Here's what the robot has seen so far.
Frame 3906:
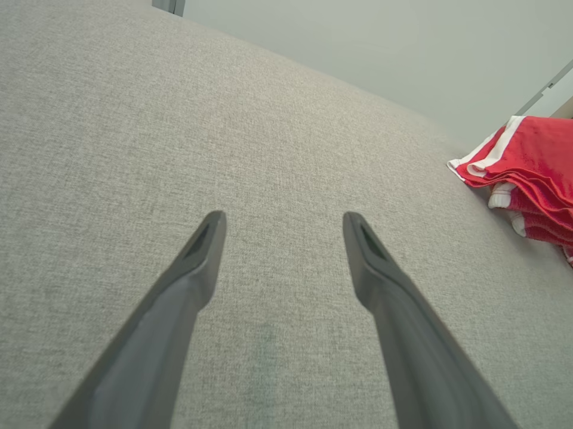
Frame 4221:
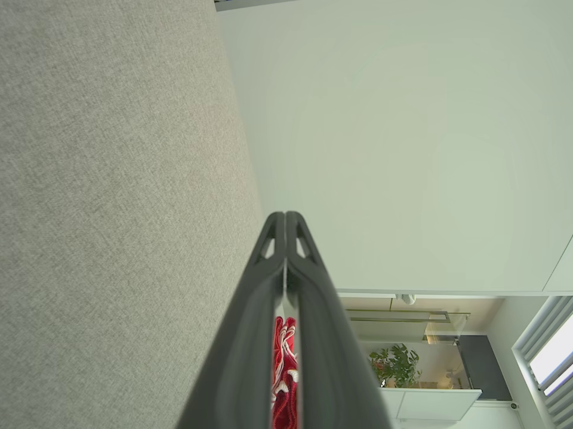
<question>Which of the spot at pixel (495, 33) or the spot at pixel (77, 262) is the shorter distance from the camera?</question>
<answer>The spot at pixel (77, 262).</answer>
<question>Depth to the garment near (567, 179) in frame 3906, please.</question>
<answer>29 cm.</answer>
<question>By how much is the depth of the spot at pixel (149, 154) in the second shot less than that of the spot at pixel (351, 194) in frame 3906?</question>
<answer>3 cm.</answer>
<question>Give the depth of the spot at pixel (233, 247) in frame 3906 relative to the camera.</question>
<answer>16 cm.</answer>
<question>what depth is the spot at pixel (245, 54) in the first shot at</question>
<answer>31 cm.</answer>
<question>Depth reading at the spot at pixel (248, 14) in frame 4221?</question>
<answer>59 cm.</answer>
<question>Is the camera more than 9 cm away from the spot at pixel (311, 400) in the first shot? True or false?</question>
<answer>True.</answer>
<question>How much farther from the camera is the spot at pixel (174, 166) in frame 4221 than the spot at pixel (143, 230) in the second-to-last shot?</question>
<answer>8 cm.</answer>
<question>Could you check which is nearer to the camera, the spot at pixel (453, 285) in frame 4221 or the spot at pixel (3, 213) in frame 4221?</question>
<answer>The spot at pixel (3, 213) in frame 4221.</answer>
